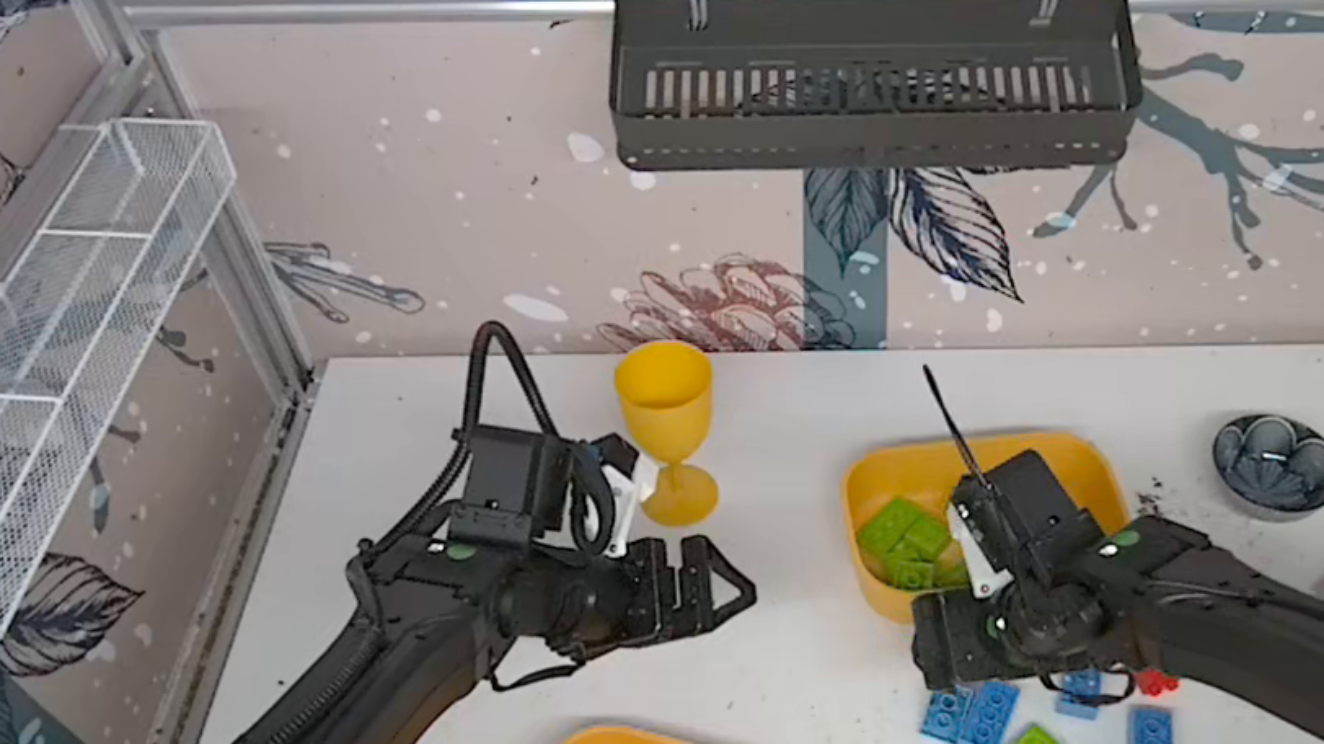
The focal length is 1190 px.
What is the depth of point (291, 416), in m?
1.275
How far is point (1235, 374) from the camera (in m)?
1.247
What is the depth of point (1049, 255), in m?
1.222
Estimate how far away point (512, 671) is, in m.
0.722
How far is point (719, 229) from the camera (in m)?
1.188
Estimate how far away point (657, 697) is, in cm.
99.8
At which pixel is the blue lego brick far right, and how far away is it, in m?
(1150, 728), 0.946 m
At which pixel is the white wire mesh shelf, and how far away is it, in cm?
(118, 242), 90.9 cm
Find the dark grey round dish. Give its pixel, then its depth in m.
(1269, 460), 1.131 m
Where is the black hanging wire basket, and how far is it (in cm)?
(695, 87), 97.2 cm
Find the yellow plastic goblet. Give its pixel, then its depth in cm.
(669, 382), 103.5 cm
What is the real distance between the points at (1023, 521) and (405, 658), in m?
0.368
